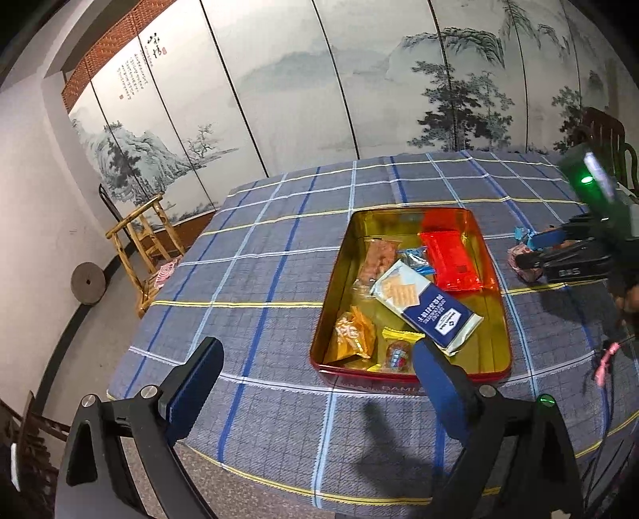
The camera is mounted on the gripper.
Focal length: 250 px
the pink biscuit packet at x=378, y=258 camera depth (centimetres)	31
the orange crinkly packet at x=354, y=333 farther than the spot at pixel x=405, y=384 by (centimetres)	5
estimated depth of the bright red flat packet at x=449, y=258 (centimetres)	28
